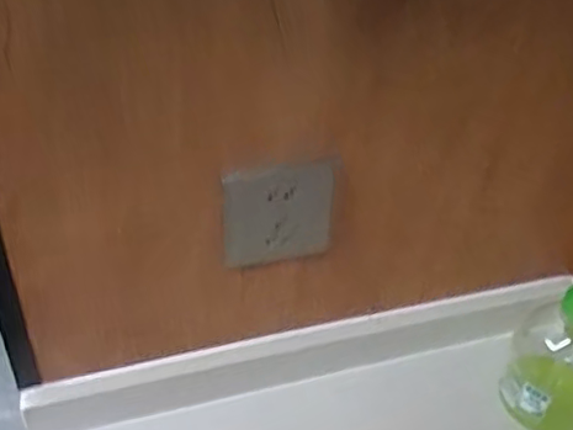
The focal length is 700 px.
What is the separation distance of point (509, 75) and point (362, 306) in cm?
24.0

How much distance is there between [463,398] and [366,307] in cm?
11.6

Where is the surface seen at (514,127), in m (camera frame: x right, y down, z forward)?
(0.183, -0.070, 0.564)

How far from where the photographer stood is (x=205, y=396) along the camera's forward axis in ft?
1.975

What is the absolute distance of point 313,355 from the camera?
0.616 m

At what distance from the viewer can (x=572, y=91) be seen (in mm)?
560

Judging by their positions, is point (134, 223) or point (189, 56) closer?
point (189, 56)

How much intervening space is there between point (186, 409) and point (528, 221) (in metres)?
0.346

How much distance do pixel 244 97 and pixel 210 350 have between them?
0.744 feet

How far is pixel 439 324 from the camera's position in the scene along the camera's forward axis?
2.116 ft

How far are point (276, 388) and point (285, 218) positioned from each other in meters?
0.179

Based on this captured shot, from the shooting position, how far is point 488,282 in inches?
26.18

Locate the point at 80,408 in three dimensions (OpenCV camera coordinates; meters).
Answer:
(-0.168, 0.158, 0.570)

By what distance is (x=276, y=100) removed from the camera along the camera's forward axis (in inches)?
20.00

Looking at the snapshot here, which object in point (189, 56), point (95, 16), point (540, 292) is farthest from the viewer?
point (540, 292)

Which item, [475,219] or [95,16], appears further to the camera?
[475,219]

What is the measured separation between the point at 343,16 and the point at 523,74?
16.8cm

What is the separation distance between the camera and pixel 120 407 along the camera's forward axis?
582 mm

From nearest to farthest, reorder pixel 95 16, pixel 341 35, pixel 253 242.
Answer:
pixel 95 16 → pixel 341 35 → pixel 253 242

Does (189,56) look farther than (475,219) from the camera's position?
No

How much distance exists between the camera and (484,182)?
0.596 meters

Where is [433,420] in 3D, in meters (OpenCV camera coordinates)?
(0.127, 0.179, 0.610)

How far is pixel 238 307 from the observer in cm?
59.1
